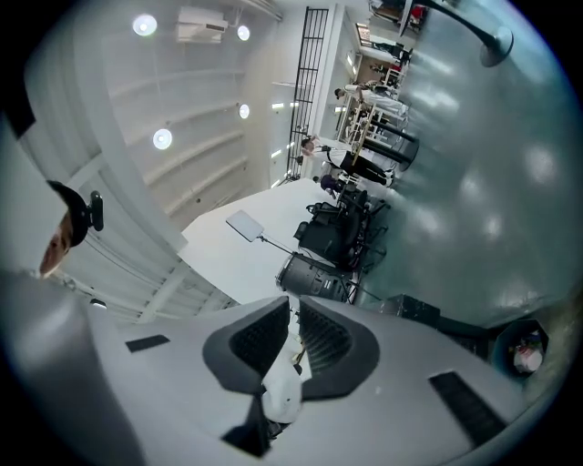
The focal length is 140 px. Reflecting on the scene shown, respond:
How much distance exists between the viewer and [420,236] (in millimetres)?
972

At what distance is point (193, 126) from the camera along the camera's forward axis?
4006 millimetres

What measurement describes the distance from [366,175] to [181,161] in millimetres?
6474

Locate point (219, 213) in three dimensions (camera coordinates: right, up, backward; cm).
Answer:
(-196.7, 44.3, -345.5)

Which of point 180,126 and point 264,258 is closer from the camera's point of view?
point 264,258

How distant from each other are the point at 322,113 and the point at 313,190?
354.3cm

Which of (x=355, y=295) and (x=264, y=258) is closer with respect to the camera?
(x=355, y=295)

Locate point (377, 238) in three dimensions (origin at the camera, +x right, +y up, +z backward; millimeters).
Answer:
(1290, -140, -1898)

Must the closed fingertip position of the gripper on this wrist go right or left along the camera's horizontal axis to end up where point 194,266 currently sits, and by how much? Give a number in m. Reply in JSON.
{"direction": "left", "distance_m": 1.403}

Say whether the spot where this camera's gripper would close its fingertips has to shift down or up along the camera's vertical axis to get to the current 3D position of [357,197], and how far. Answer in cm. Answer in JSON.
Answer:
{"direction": "up", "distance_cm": 58.7}

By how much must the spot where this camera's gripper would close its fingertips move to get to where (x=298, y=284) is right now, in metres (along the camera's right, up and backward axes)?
(0.086, -0.718, -1.752)

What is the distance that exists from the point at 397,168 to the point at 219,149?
7114 mm

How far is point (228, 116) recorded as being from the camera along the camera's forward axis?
5058mm

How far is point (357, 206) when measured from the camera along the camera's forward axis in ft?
6.341

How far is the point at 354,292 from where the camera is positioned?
171.3 centimetres

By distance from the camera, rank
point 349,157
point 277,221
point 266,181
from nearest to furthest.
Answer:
point 349,157 → point 277,221 → point 266,181

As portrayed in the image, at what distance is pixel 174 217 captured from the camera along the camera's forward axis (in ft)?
16.492

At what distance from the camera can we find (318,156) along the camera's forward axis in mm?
2461

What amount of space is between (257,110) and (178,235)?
7.209 metres

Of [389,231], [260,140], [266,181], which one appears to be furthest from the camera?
[266,181]

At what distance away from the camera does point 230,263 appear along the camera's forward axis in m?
2.126

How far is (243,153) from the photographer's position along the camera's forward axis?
278.07 inches

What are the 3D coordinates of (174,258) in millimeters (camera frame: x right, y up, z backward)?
(-2063, -494, -1941)

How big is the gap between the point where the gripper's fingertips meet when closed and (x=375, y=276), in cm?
178.1

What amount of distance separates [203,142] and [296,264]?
21.330ft

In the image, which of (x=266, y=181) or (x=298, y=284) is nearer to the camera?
(x=298, y=284)

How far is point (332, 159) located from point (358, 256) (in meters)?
1.831
